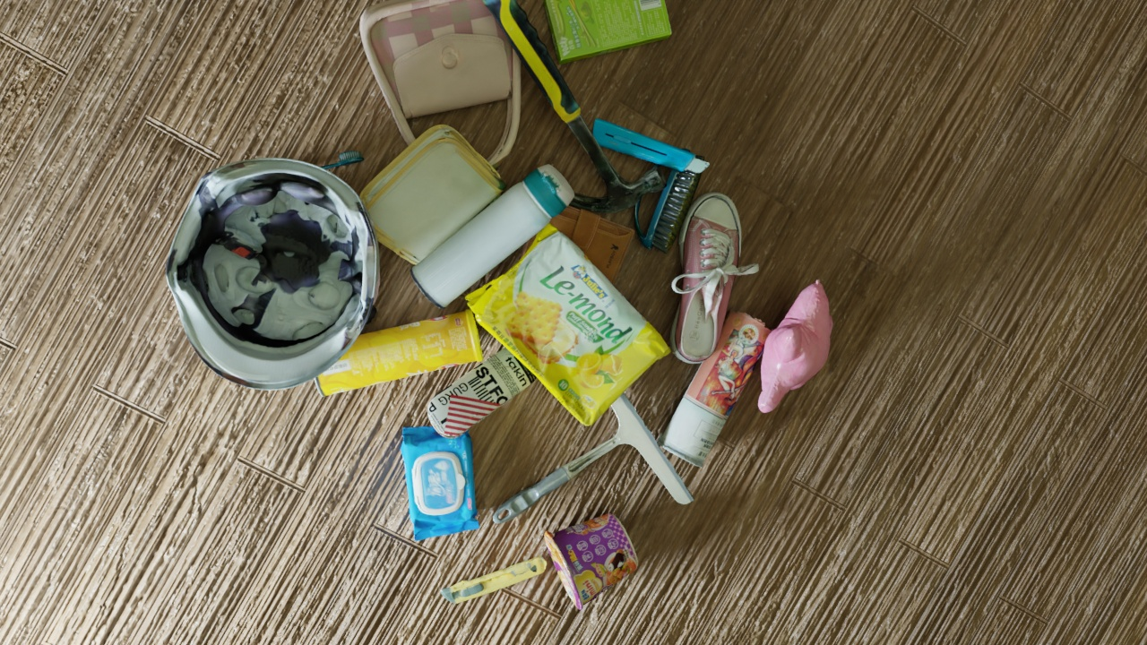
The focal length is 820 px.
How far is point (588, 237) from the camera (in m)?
1.083
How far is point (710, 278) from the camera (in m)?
1.053
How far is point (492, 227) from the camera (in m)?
1.000
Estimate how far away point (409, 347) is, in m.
1.032
